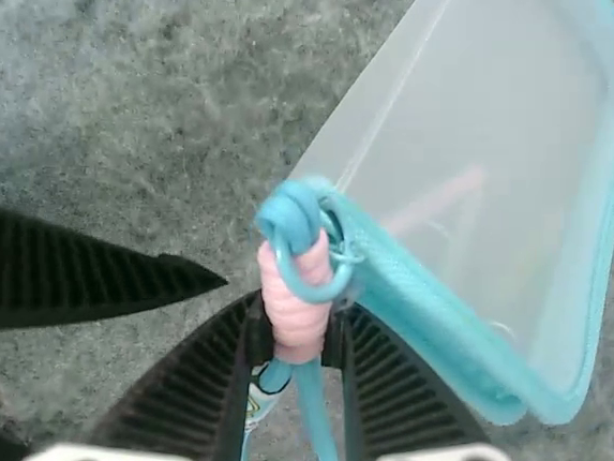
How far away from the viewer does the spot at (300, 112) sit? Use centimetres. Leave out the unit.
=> 24.6
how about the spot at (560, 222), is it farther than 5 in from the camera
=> yes
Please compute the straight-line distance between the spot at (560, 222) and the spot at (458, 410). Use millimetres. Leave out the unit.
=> 220
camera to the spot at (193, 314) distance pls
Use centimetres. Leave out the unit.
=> 25.3
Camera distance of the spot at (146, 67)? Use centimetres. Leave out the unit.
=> 23.9
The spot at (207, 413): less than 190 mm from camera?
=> yes
